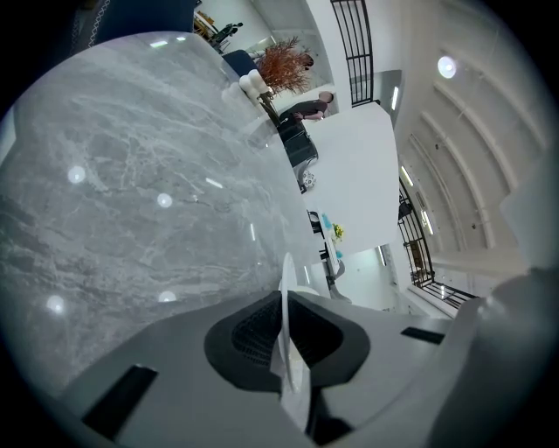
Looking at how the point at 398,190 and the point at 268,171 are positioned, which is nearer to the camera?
the point at 268,171

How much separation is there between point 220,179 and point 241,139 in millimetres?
133

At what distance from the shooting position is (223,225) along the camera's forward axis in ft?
0.39

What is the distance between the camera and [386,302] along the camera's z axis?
390.2 cm

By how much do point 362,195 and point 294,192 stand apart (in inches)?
114.87

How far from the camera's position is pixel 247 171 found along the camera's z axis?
19.7 cm

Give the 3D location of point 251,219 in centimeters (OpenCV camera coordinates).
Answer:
(-3.8, -0.9, 16.6)

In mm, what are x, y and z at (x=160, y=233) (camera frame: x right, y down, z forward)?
(-74, 4, 65)

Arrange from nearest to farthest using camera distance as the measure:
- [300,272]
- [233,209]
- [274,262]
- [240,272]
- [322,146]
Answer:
[240,272], [233,209], [274,262], [300,272], [322,146]

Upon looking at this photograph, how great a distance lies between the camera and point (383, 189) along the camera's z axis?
2.53 m

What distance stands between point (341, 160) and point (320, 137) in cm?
96.3

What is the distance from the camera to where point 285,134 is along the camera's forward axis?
9.391 ft

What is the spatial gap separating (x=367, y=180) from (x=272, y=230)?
11.051ft

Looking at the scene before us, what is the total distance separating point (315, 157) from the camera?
3.00m

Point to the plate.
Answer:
(286, 289)

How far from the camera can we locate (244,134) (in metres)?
0.23

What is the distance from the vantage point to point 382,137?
8.457 feet

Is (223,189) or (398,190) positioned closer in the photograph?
(223,189)
